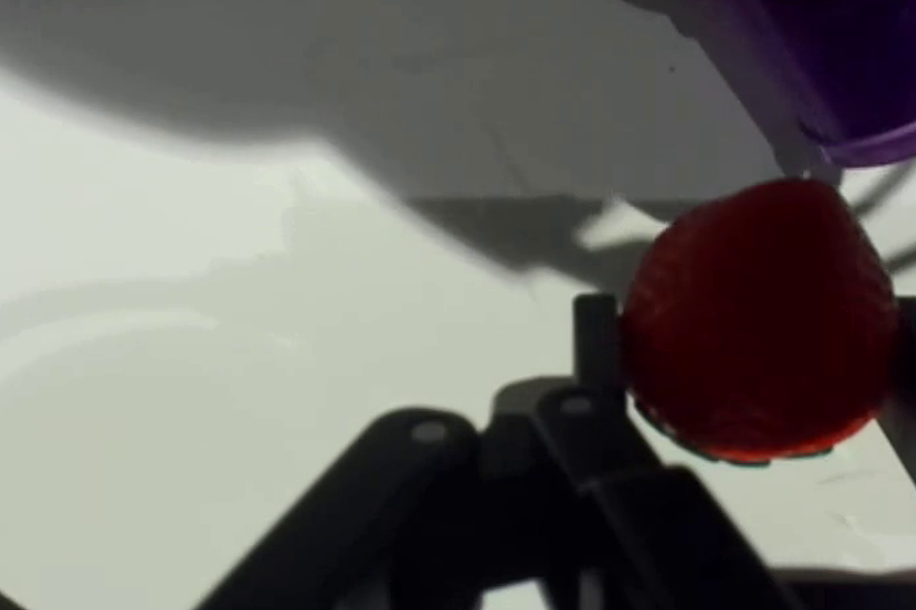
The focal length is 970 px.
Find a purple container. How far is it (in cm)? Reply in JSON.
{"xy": [884, 27], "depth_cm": 16.3}
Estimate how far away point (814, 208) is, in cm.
14.9
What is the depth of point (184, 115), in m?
0.200
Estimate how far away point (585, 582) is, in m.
0.105
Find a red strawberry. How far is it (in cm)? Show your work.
Location: (761, 314)
Edges: (730, 198), (787, 455)
Size in pixels = √((787 − 730)² + (455 − 198)²) = 263 px
Actual size ≈ 4.0 cm
Distance = focal length × actual size / size in pixels = 970 × 4.0 / 263 = 14.8 cm
